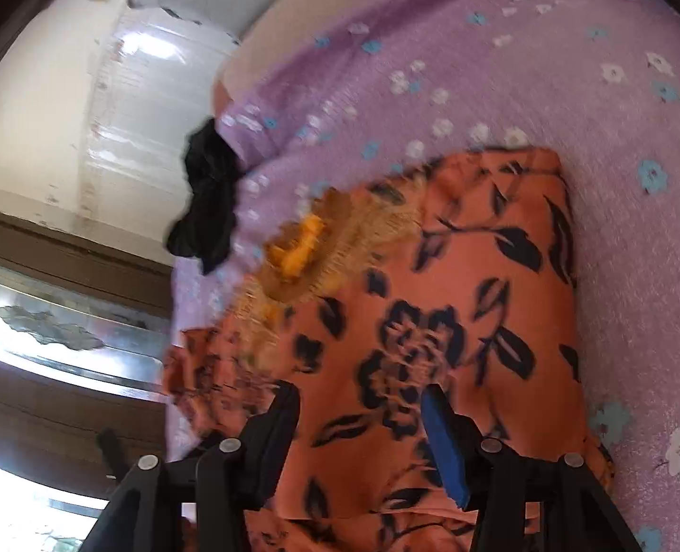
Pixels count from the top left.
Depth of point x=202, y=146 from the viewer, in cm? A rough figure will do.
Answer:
approx. 52 centimetres
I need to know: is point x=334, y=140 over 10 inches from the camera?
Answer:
yes
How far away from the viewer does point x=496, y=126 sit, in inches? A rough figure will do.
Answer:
approx. 6 inches
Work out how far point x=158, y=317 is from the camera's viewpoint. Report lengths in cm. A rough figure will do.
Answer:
approx. 103 centimetres
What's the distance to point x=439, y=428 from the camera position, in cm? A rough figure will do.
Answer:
approx. 8 centimetres
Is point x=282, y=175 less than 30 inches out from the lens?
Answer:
yes
